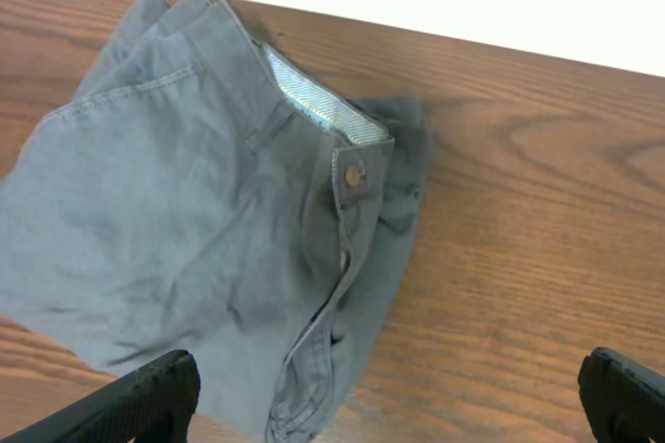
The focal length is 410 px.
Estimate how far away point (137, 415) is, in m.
0.072
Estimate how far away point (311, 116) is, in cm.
32.6
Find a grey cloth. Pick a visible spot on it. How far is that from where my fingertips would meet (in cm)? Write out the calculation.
Where the fingertips would meet: at (386, 372), depth ≈ 9.5 cm
Grey cloth: at (202, 208), depth ≈ 28.3 cm
Forward = object depth - fingertip depth = 28.3 - 9.5 = 18.8 cm
Right of the fingertips ≈ -13.0 cm
Down from the fingertips ≈ -4.7 cm
Distance = √(forward² + right² + down²) = √(18.8² + (-13.0)² + (-4.7)²) = 23.3 cm
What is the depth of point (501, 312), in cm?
32.6
